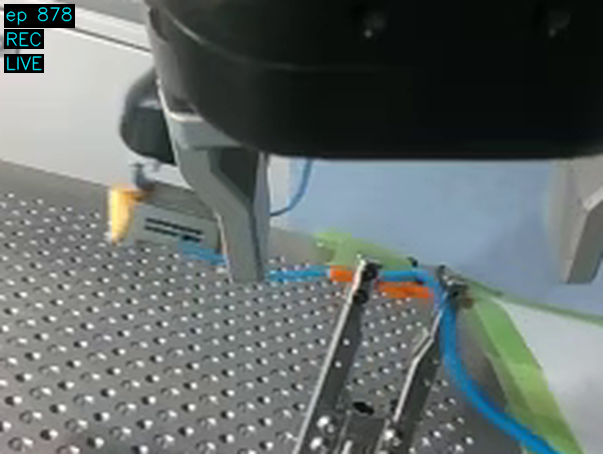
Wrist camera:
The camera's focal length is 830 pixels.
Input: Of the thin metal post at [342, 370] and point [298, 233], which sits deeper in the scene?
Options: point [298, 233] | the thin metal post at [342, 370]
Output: point [298, 233]
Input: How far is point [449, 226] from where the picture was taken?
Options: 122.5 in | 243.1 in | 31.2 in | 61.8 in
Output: 31.2 in
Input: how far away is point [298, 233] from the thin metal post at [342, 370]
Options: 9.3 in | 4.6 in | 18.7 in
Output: 18.7 in
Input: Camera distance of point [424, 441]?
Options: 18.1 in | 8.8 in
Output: 18.1 in
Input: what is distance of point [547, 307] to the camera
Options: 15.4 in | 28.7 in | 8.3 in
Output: 28.7 in
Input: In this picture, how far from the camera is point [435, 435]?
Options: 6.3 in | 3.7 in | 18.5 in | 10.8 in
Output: 18.5 in
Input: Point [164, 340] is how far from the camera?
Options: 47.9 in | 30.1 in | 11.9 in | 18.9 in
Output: 18.9 in
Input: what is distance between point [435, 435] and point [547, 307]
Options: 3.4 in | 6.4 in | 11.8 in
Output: 11.8 in
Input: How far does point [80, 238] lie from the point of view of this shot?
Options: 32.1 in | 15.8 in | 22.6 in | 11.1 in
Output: 22.6 in
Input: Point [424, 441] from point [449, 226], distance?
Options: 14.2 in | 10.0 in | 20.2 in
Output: 14.2 in
